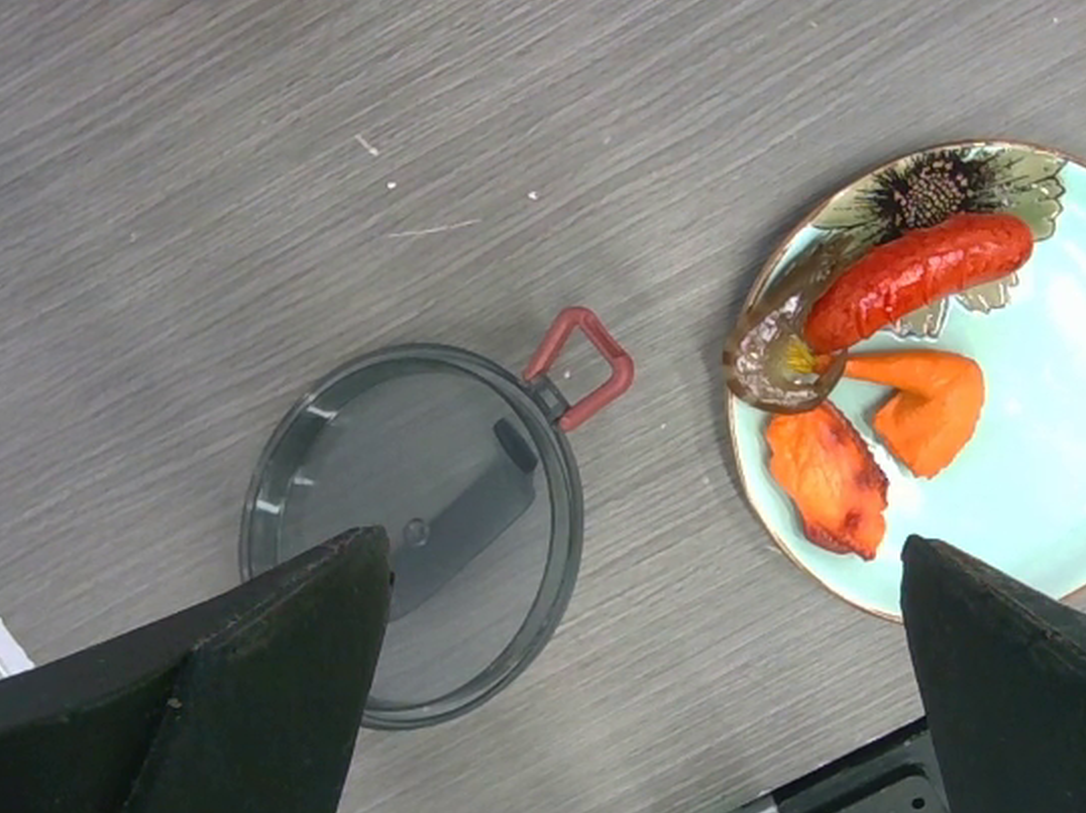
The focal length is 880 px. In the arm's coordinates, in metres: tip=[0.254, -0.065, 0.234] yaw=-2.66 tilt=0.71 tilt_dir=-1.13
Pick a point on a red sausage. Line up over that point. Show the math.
Red sausage: at (945, 257)
Where the gripper would land: (632, 400)
Gap right in the image: about 0.116 m
Gap up in the image: about 0.059 m
Image right, in the arm's axes = (cos(yaw), sin(yaw)) = (cos(-2.66), sin(-2.66)) = (-0.886, -0.463)
Image up, in the arm's axes = (-sin(yaw), cos(yaw)) = (0.463, -0.886)
Move = gap right * image right + gap up * image up = 0.116 * (-0.886, -0.463) + 0.059 * (0.463, -0.886) = (-0.075, -0.106) m
Target = tip + move = (0.254, -0.065) + (-0.075, -0.106) = (0.179, -0.171) m
Length of the move = sqrt((-0.075)^2 + (-0.106)^2) = 0.130 m
Lined up already (within 0.02 m)? 0.130 >= 0.02, so no
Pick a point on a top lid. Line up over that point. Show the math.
Top lid: at (416, 448)
Where the gripper would land: (632, 400)
Gap right in the image: about -0.090 m
Gap up in the image: about -0.019 m
Image right, in the arm's axes = (cos(yaw), sin(yaw)) = (cos(-2.66), sin(-2.66)) = (-0.886, -0.463)
Image up, in the arm's axes = (-sin(yaw), cos(yaw)) = (0.463, -0.886)
Move = gap right * image right + gap up * image up = -0.090 * (-0.886, -0.463) + (-0.019) * (0.463, -0.886) = (0.071, 0.059) m
Target = tip + move = (0.254, -0.065) + (0.071, 0.059) = (0.325, -0.006) m
Length of the move = sqrt(0.071^2 + 0.059^2) = 0.092 m
Lined up already (within 0.02 m)? 0.092 >= 0.02, so no
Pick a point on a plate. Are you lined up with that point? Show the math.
Plate: at (1052, 497)
Where the gripper would land: (632, 400)
Gap right in the image: about 0.182 m
Gap up in the image: about -0.041 m
Image right, in the arm's axes = (cos(yaw), sin(yaw)) = (cos(-2.66), sin(-2.66)) = (-0.886, -0.463)
Image up, in the arm's axes = (-sin(yaw), cos(yaw)) = (0.463, -0.886)
Move = gap right * image right + gap up * image up = 0.182 * (-0.886, -0.463) + (-0.041) * (0.463, -0.886) = (-0.180, -0.048) m
Target = tip + move = (0.254, -0.065) + (-0.180, -0.048) = (0.074, -0.113) m
Length of the move = sqrt((-0.180)^2 + (-0.048)^2) = 0.186 m
Lined up (within 0.02 m)? 0.186 >= 0.02, so no
